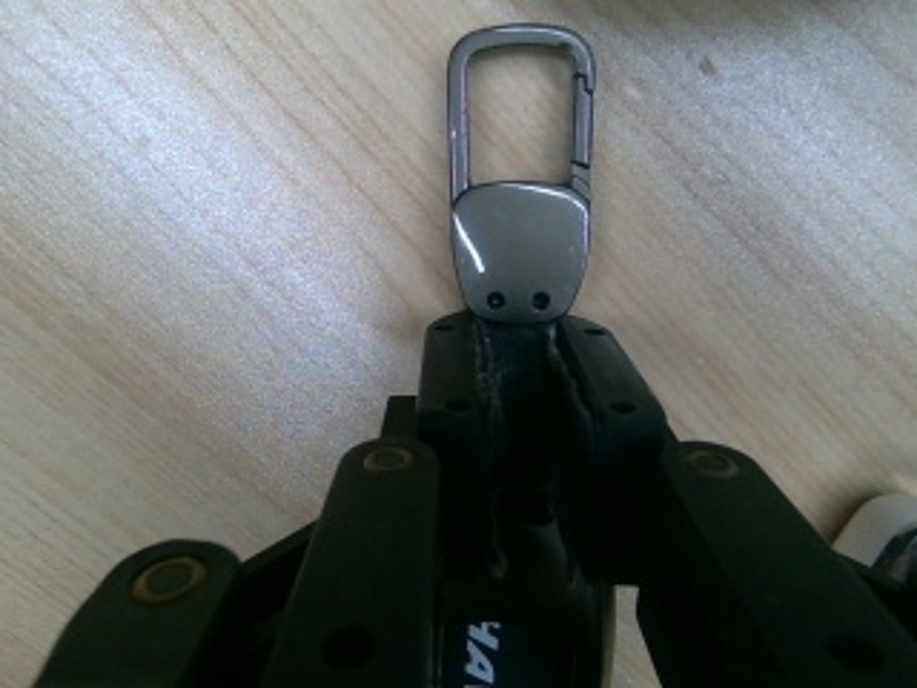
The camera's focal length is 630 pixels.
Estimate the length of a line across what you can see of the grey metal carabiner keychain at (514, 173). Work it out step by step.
True size ≈ 2.1 cm
Opposite edges: (451, 173), (588, 173)
Apparent size = 588 - 451 = 137 px
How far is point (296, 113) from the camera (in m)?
0.095
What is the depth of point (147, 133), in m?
0.096
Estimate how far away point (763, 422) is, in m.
0.109
